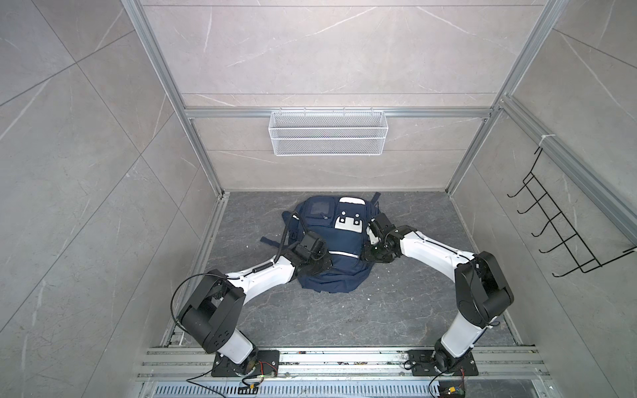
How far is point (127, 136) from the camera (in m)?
0.690
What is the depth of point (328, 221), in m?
1.006
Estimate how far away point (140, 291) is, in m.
0.747
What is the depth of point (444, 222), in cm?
111.8
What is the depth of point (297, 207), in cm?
112.3
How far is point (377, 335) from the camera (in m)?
0.807
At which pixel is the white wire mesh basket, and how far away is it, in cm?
(354, 136), 89.7 cm
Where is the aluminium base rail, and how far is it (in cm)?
(157, 373), 74.5 cm
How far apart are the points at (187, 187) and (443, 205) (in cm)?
117.1
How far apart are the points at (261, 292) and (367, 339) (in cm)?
44.5
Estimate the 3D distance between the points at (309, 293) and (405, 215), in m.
0.574
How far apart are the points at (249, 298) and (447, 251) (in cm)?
45.3
